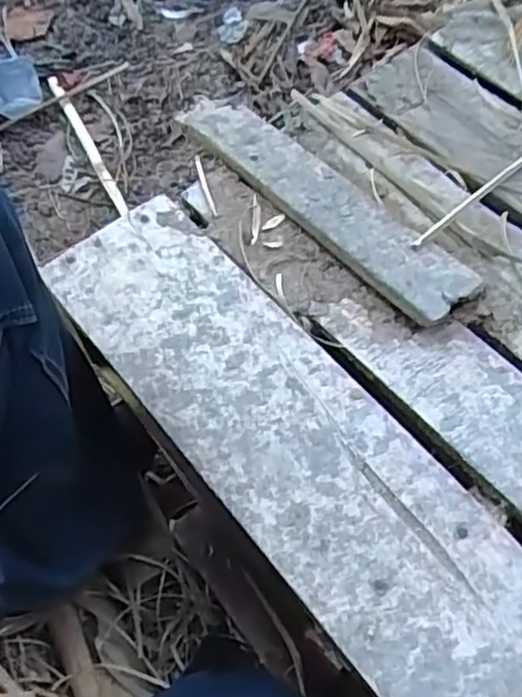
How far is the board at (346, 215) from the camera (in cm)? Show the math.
Edges: (191, 109), (458, 303)
Actual span ≈ 25.8 cm
Span in the image = √((458 − 191)² + (303 − 109)²) = 330 px
Focal length ≈ 640 px
Depth = focal length × actual span / span in the image = 640 × 25.8 / 330 = 50.0 cm
